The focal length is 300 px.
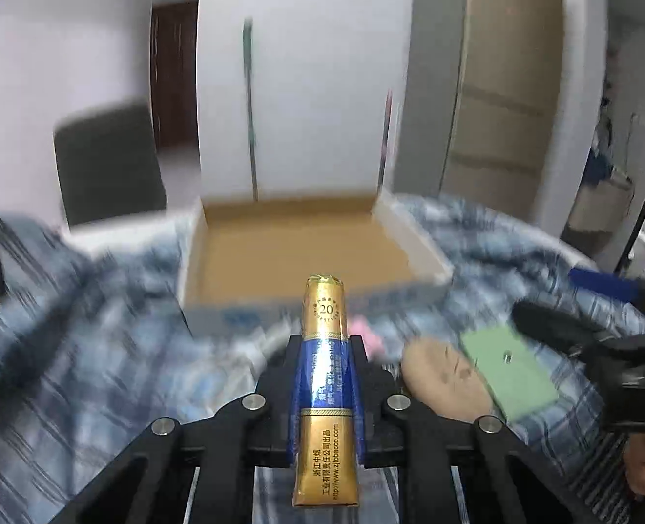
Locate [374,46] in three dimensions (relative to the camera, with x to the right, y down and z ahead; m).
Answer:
(0.231, -0.976, 1.090)

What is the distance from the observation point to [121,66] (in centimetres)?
208.3

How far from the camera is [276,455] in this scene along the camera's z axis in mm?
61

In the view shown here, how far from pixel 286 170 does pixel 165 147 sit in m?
3.029

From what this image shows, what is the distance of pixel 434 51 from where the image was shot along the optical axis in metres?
0.897

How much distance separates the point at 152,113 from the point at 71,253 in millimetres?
4004

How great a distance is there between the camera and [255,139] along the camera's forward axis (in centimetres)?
126.6

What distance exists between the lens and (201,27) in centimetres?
91.7

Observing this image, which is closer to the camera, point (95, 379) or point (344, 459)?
point (344, 459)

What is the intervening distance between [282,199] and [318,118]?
3.466 feet

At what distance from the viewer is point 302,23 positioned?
990 mm

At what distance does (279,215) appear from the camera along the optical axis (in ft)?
1.262

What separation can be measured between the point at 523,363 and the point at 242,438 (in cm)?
25.2

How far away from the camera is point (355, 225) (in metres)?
0.402

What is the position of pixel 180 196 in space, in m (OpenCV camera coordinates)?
(-1.256, -0.582, 2.405)

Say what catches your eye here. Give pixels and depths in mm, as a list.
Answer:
- gold pack [325, 390]: 88 mm
- box [306, 249]: 348 mm

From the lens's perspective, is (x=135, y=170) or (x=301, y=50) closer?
(x=135, y=170)

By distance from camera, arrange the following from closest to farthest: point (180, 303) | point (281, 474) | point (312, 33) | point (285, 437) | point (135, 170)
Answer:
point (285, 437) < point (281, 474) < point (180, 303) < point (135, 170) < point (312, 33)
